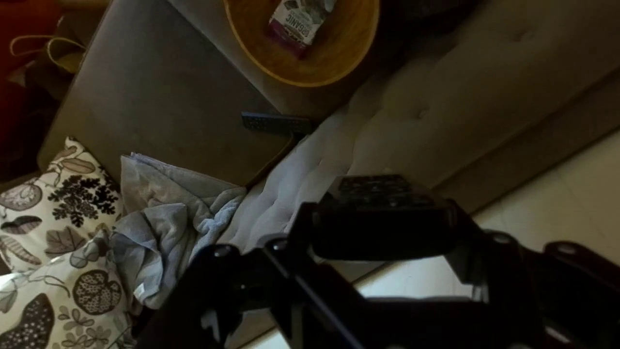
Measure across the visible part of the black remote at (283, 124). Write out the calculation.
Real span ≈ 17.8 cm
Edge pixels: (243, 121), (312, 127)
Span in pixels = √((312 − 243)² + (127 − 121)²) = 69 px
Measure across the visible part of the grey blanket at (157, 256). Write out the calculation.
Real span ≈ 36.4 cm
Edge pixels: (142, 304), (185, 169)
Span in pixels = √((185 − 142)² + (304 − 169)²) = 142 px
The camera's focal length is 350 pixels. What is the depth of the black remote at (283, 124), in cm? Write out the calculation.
Depth = focal length × real span ÷ span in pixels = 350 × 17.8 ÷ 69 = 90.3 cm
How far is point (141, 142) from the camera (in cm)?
100.6
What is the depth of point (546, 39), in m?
0.427
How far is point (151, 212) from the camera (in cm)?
101.5
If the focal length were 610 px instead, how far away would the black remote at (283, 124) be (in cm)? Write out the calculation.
Depth = focal length × real span ÷ span in pixels = 610 × 17.8 ÷ 69 = 157.4 cm
